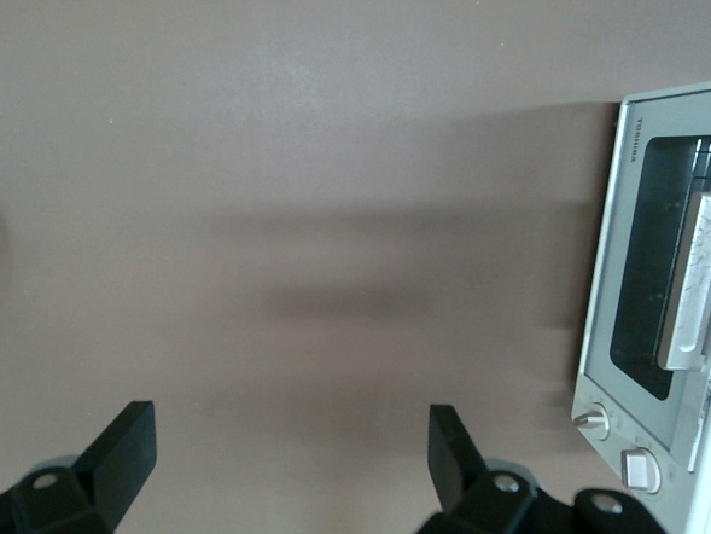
> What is the remaining forward travel for the fingers to reach the oven near 650,305?
A) 10.1 in
B) 20.1 in
A) 10.1 in
> Which way to the oven near 650,305 from the tool tip, left or right?
A) right
B) left
A) right
